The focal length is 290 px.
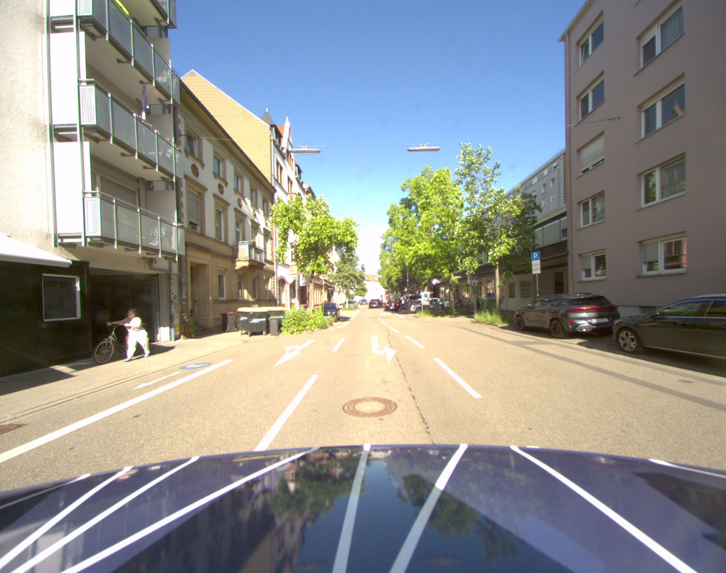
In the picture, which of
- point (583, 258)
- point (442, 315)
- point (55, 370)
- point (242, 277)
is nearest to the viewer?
point (55, 370)

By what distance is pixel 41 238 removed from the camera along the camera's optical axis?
7385 mm

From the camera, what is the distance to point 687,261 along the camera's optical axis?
9.65 m

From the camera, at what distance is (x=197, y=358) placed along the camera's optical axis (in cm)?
925

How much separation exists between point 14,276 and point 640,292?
1994cm

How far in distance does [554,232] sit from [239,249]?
21.3 m

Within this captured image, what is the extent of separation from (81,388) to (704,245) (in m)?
17.9

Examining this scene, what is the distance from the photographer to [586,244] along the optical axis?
14.5 m

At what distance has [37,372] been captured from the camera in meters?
7.02

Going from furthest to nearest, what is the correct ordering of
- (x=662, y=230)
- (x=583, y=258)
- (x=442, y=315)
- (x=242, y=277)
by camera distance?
(x=442, y=315) → (x=242, y=277) → (x=583, y=258) → (x=662, y=230)

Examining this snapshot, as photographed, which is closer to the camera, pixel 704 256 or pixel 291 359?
pixel 291 359

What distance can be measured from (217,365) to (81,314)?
402 centimetres

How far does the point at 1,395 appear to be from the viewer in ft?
18.7

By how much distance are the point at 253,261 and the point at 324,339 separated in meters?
7.85

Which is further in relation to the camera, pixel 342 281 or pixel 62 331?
pixel 342 281

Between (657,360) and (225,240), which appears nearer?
(657,360)

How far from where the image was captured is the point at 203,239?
14305 mm

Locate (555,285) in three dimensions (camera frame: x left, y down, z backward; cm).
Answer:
(-1668, -3, -2443)

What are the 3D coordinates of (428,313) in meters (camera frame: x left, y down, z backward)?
(-5.63, 2.37, -24.17)

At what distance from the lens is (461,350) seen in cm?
897

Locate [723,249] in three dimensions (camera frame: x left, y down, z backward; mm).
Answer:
(-11205, -1135, -8766)

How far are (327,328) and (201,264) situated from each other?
24.0 feet

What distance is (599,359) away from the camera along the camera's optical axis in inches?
290
